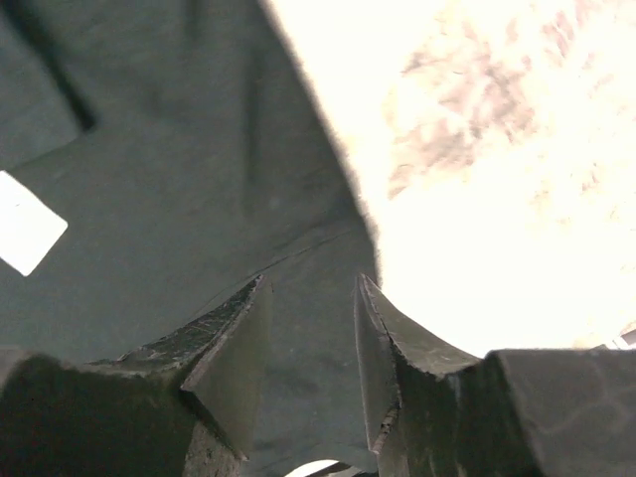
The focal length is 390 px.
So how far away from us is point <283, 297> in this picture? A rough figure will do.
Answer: 8 inches
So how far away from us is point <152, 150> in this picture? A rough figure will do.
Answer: 7 inches
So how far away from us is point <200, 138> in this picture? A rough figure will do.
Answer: 7 inches
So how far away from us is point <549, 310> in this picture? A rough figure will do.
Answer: 8 inches
